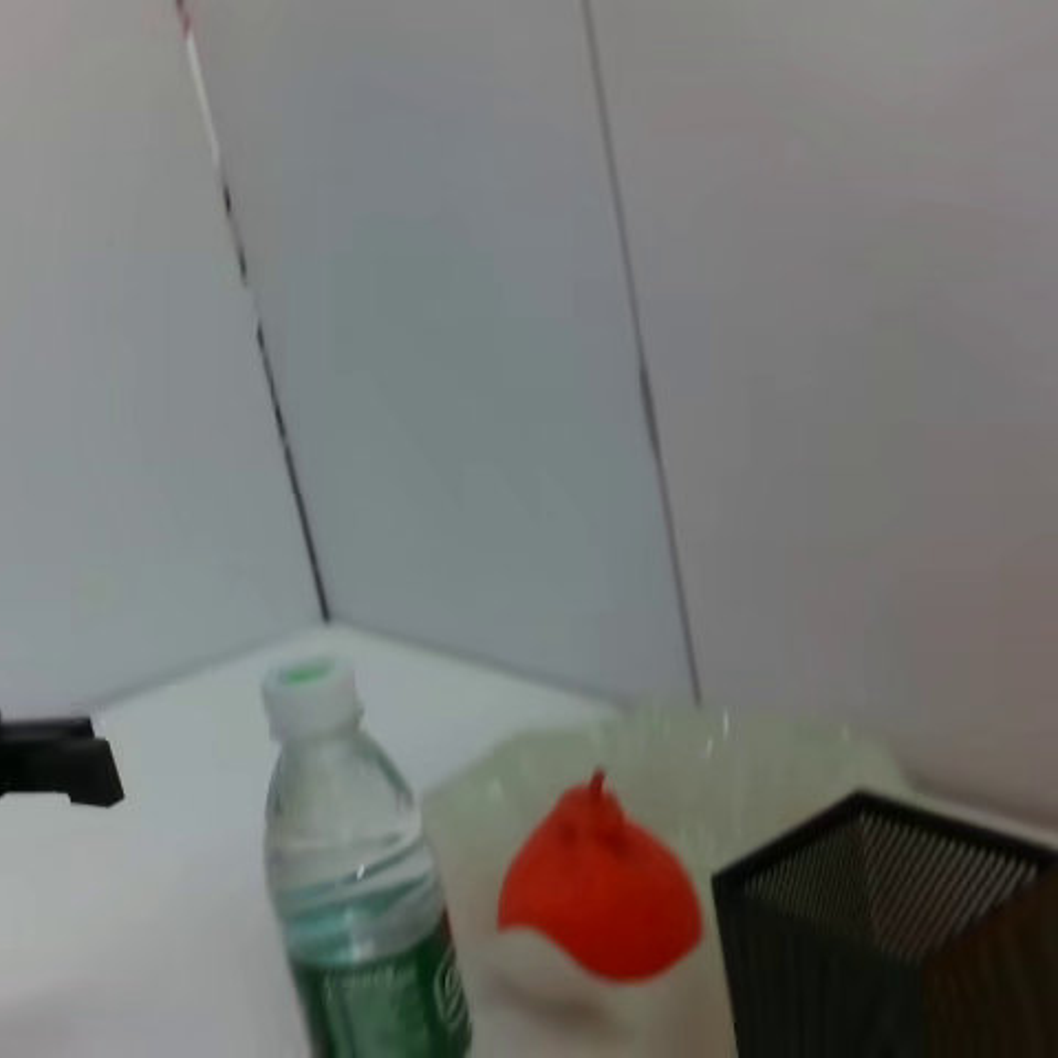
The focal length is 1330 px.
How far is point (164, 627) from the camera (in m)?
1.020
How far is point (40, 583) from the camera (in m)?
0.966
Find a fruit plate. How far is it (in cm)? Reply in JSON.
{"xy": [750, 761], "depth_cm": 62.1}
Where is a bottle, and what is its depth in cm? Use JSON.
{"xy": [353, 904], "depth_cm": 44.8}
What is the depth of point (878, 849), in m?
0.431
